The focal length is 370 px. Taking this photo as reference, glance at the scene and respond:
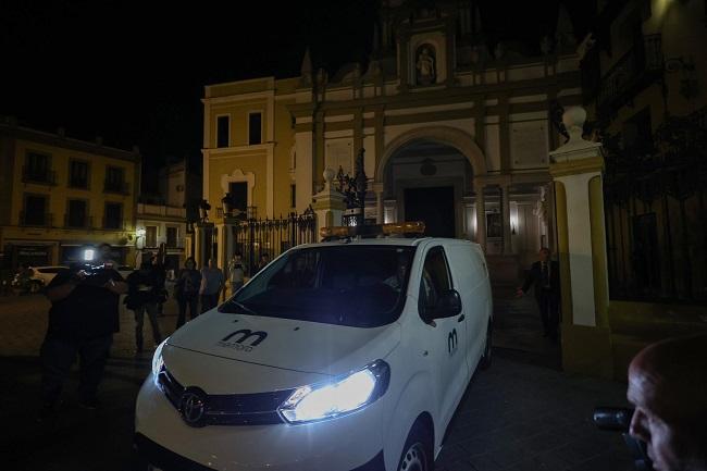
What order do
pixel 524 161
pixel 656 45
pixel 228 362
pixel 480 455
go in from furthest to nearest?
pixel 524 161, pixel 656 45, pixel 480 455, pixel 228 362

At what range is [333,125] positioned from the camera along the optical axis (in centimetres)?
1769

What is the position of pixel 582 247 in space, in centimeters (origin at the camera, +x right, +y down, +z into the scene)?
(318, 17, 510)

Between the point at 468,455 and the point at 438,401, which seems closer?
the point at 438,401

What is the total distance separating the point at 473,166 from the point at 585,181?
1140 centimetres

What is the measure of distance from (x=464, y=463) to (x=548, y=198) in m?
14.6

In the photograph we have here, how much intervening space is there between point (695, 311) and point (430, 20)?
16.2 metres

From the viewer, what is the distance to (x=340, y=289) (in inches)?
135

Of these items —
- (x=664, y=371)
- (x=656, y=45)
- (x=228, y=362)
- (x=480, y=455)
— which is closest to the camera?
(x=664, y=371)

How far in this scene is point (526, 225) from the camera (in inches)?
692

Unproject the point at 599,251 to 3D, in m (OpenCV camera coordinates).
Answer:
(3.36, 0.22, 5.01)

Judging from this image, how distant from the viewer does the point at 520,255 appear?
16.5m

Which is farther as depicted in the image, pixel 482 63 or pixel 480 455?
pixel 482 63

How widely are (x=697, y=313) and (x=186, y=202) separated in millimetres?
38029

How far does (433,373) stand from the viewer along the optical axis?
8.68 ft

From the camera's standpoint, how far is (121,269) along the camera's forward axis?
2233 cm

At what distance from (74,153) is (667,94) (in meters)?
36.1

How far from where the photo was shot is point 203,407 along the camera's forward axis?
1.97m

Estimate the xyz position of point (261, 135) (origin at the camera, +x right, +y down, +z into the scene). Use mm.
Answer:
(-5459, -5944, 21797)

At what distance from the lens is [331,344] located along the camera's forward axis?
2.22 meters

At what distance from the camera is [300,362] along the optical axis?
6.73 feet

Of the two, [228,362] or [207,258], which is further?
[207,258]

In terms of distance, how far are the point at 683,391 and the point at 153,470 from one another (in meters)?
2.49
